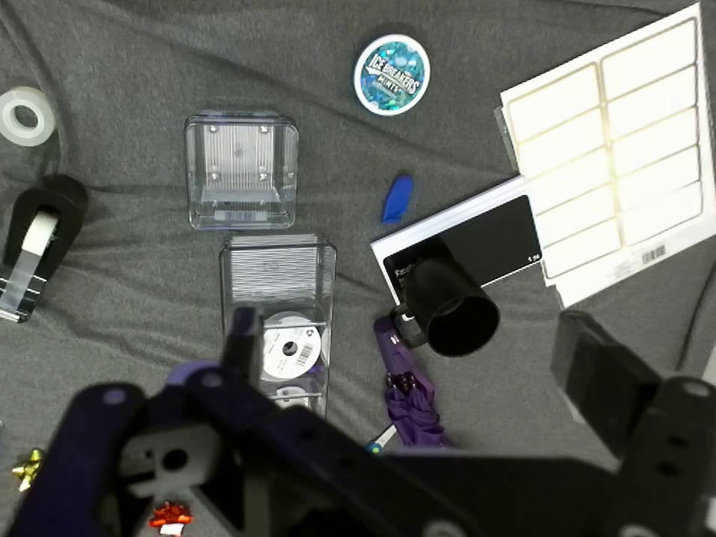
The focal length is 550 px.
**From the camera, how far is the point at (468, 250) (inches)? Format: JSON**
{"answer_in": 27.7}

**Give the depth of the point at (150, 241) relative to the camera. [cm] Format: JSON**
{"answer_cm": 61.1}

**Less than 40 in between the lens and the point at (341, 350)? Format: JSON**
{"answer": true}

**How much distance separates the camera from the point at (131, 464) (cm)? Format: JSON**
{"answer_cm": 9.7}

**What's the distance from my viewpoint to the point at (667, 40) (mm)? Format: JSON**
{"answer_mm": 634}

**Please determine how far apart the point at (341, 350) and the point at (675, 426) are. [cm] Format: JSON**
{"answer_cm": 66.4}

